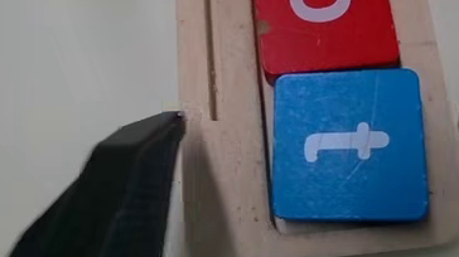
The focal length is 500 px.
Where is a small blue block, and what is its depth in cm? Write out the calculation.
Location: (349, 161)
Opposite edges: (274, 145), (424, 145)
Apparent size = 424 - 274 = 150 px
Real size ≈ 3.1 cm
Depth = focal length × real size / apparent size = 500 × 3.1 / 150 = 10.3 cm
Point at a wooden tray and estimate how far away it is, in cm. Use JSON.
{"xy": [226, 96], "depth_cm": 12.0}
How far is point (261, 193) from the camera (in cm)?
11.1
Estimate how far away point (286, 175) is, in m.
0.10
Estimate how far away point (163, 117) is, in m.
0.10
